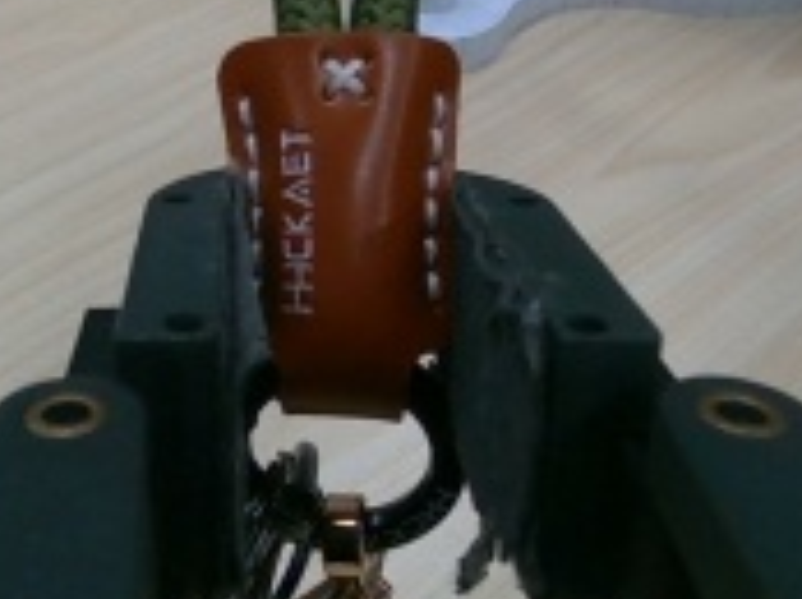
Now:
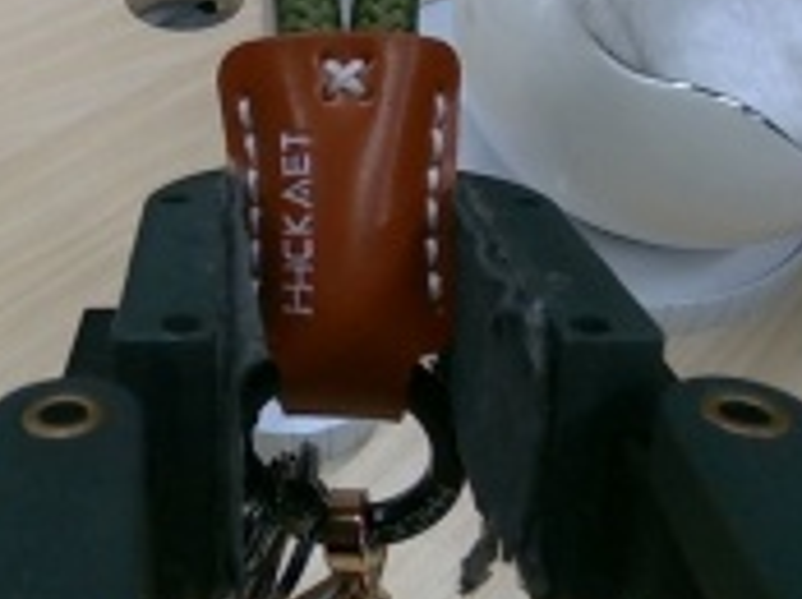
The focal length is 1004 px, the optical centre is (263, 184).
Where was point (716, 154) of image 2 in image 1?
out of view
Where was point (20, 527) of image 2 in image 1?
on the gripper
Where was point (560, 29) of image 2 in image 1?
out of view
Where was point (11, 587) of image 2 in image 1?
on the gripper
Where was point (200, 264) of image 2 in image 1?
on the gripper
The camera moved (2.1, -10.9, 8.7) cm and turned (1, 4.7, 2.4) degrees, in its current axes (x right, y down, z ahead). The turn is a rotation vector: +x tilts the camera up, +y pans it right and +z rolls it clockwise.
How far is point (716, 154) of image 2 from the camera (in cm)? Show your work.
In image 1: out of view, so can't triangulate
Depth by eye ≈ 24.8 cm
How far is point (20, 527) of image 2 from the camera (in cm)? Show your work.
In image 1: it moves with the camera, so can't triangulate
Depth by eye ≈ 5.8 cm
